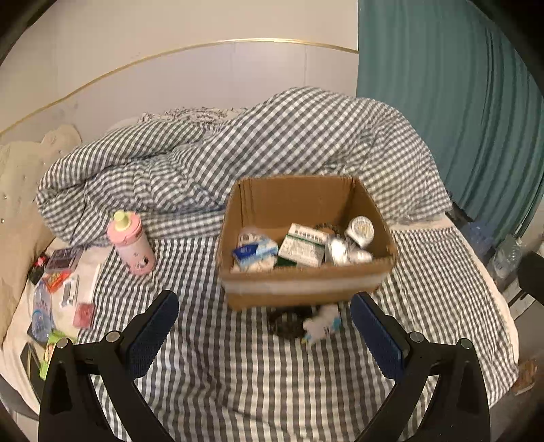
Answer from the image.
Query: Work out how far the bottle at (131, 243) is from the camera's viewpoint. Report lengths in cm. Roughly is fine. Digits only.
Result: 36
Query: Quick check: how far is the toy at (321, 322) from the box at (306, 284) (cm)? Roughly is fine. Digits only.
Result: 8
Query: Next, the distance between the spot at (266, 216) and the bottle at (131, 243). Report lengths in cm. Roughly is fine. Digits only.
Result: 31
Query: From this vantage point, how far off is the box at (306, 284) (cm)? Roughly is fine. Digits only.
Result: 29
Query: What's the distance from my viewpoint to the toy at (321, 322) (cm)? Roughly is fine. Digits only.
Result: 31
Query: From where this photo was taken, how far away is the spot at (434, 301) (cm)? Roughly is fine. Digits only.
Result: 33
